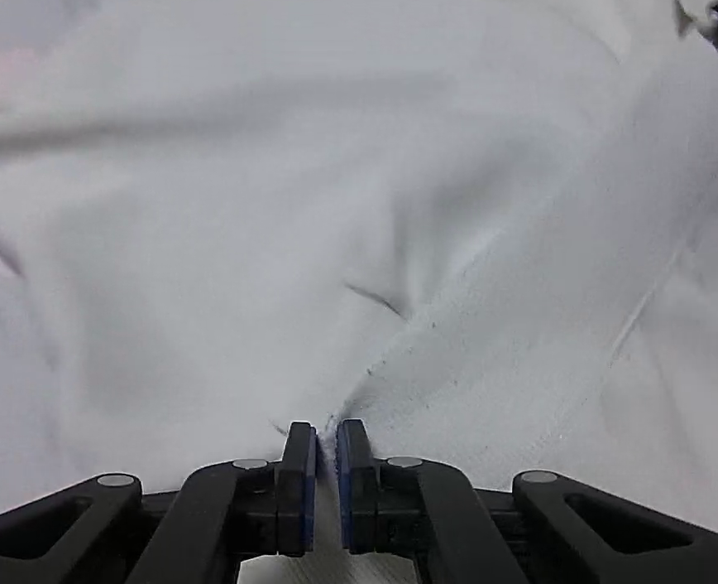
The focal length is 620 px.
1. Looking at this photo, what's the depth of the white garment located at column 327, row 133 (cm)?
29.1 cm
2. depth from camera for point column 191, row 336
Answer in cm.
23.6 cm
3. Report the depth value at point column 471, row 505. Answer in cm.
8.6 cm
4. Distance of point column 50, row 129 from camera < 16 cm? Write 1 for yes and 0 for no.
0
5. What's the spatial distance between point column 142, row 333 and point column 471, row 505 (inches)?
7.0 in
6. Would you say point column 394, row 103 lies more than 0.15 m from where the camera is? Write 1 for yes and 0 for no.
1
